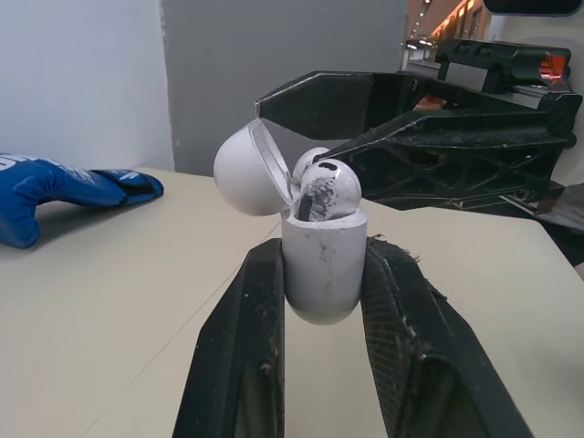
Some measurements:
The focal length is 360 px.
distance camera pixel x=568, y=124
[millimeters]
107 millimeters
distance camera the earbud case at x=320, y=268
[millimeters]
80 millimeters
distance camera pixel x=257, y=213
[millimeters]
88 millimeters
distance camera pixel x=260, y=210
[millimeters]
86 millimeters
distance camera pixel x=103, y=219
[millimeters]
563 millimeters
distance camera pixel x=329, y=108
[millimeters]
142 millimeters
